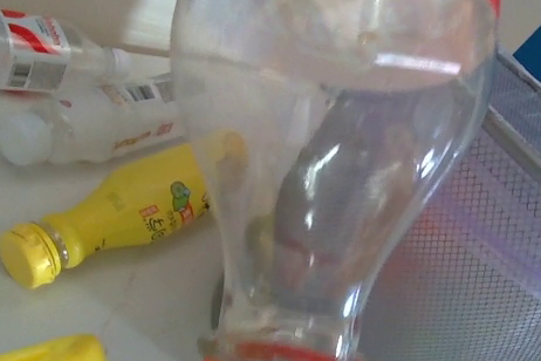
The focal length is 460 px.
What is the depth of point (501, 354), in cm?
26.0
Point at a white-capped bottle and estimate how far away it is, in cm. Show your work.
Pixel: (95, 124)
Endpoints: (79, 89), (96, 161)
Apparent span = √((96 - 79)² + (161 - 89)²) = 74 px
Actual span ≈ 6.0 cm
Depth = focal length · actual span / apparent span = 460 · 6.0 / 74 = 37.3 cm
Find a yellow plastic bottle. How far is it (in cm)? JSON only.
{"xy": [155, 195], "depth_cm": 35.9}
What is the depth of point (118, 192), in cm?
34.5
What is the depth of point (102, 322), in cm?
32.0
